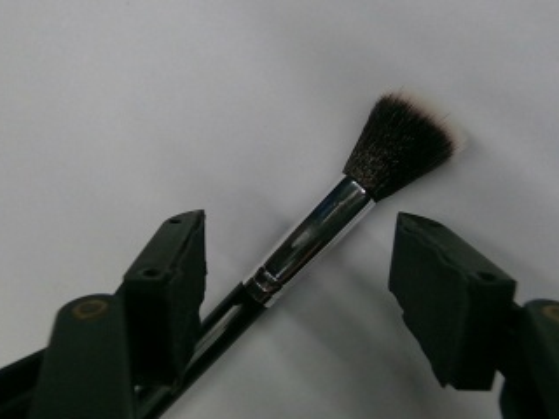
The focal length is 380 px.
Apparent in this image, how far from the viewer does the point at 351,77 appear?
128mm

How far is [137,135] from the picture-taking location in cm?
13.6

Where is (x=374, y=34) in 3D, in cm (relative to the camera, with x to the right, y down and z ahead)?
(3.2, -5.9, 12.8)

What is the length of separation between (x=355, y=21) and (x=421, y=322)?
0.099m

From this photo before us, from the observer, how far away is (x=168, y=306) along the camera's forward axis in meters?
0.067

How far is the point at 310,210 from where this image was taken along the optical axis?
4.98 inches

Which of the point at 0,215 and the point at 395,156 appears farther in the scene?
the point at 0,215

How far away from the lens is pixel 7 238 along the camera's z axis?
14.1cm

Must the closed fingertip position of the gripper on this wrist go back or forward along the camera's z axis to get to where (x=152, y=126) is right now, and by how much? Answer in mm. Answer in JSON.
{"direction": "forward", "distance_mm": 23}

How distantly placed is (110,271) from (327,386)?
0.084m

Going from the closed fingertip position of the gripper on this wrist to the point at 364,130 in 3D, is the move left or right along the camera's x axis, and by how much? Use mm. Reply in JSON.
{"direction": "right", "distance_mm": 23}

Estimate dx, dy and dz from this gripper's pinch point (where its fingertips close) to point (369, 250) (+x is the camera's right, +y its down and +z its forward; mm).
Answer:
(25, 7, 10)

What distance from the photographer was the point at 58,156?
14.0cm

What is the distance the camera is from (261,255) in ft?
0.418

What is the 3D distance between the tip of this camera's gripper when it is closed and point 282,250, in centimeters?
0.8

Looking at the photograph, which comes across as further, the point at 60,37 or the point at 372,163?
the point at 60,37

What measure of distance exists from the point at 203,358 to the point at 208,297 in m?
0.023

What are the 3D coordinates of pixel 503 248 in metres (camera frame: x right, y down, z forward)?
(0.068, 0.012, 0.118)

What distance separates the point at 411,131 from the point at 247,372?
9.2 centimetres

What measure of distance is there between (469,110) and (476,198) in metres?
0.028

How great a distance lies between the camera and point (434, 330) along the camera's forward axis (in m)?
0.079

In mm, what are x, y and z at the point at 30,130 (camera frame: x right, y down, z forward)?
(-97, -31, 142)

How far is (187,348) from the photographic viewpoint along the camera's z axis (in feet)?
0.264

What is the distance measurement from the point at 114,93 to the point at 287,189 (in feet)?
0.246
